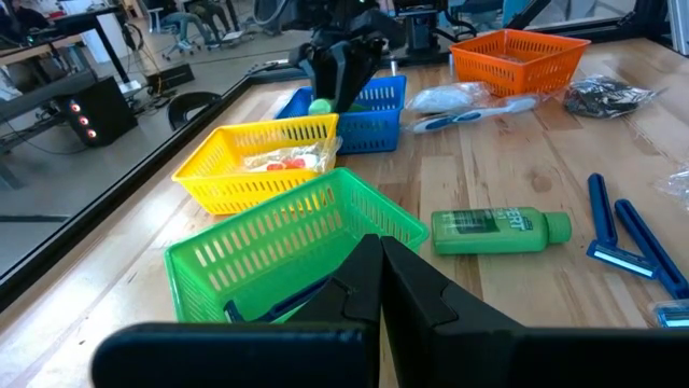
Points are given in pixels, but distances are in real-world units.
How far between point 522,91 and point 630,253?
0.286 metres

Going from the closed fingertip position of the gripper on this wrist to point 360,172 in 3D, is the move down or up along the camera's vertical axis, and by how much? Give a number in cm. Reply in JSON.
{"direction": "up", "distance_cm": 4.8}

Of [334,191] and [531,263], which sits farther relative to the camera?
[334,191]

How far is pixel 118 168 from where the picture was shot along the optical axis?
2.618 meters

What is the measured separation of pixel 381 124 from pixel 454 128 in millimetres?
107

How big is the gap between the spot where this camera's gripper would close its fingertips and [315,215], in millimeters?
193

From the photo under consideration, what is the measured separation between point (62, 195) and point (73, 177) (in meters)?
0.272

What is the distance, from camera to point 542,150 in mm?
371

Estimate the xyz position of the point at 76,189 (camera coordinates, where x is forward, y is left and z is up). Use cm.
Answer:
(247.2, 193.1, 6.4)

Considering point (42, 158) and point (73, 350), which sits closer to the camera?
point (73, 350)

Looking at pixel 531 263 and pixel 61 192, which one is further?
pixel 61 192

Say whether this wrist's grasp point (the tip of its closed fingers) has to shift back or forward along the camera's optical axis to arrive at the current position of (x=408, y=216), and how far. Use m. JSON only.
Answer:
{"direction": "forward", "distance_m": 0.122}

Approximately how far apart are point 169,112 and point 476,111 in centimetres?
52.4

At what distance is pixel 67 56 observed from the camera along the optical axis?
3437mm

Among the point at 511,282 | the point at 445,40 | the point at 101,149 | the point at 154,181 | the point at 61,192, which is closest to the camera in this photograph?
the point at 511,282

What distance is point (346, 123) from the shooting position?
40.4 cm

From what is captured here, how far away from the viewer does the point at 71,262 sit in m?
0.363

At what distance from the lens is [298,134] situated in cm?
41.4

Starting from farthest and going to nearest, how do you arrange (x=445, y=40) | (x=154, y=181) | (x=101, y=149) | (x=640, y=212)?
(x=101, y=149)
(x=445, y=40)
(x=154, y=181)
(x=640, y=212)

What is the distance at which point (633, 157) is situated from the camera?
0.332 metres

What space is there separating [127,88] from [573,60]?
420.6 centimetres

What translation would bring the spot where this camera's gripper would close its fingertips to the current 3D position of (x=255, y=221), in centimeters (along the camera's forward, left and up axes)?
(16.6, 8.2, 0.1)

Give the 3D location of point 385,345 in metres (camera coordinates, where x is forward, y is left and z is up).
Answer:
(0.226, -0.025, -0.096)

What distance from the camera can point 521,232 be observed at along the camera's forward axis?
25.2cm

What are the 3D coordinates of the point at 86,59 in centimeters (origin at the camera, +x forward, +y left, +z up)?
(349.1, 263.0, 139.7)

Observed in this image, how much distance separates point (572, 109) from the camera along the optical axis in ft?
1.388

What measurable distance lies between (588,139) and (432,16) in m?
0.394
